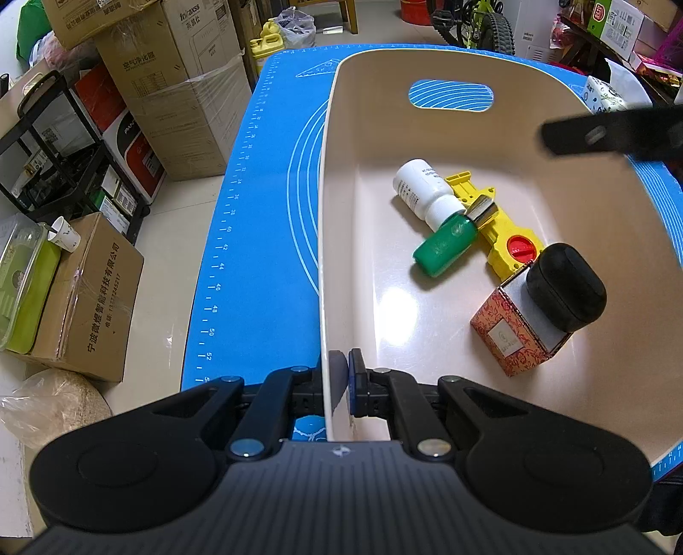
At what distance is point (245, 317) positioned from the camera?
23.5 centimetres

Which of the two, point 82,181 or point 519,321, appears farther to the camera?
point 82,181

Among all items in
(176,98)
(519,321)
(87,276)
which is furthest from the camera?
(176,98)

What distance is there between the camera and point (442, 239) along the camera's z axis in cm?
22.2

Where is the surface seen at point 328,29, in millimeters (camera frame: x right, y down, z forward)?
(-91, -1551, 1514)

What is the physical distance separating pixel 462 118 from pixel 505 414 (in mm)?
272

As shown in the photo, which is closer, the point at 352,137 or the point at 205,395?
the point at 205,395

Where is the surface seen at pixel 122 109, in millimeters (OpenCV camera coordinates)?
(-665, -513, 679)

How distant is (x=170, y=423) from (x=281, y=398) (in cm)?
3.1

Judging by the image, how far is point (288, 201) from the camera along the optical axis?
287mm

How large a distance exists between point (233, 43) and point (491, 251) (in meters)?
1.078

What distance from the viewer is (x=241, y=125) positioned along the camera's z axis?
355 millimetres

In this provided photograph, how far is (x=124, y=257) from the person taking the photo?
28.54 inches

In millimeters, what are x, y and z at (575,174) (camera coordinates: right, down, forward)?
(195, -89, 204)

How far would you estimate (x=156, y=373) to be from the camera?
672 millimetres

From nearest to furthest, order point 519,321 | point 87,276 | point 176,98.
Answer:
point 519,321, point 87,276, point 176,98

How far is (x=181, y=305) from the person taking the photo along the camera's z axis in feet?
2.469

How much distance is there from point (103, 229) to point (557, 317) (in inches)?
35.45

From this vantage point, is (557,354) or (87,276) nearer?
(557,354)

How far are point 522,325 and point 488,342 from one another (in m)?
0.044

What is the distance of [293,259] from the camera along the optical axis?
257 millimetres

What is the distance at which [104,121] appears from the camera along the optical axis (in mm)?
630

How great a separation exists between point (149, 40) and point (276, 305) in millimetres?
778
